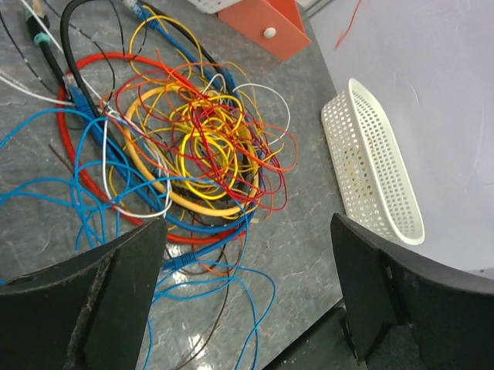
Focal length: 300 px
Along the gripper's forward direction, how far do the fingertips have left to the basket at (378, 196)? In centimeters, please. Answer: The basket at (378, 196) is 24.0 centimeters ahead.
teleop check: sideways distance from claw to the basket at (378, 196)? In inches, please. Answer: Probably 8.8 inches right.
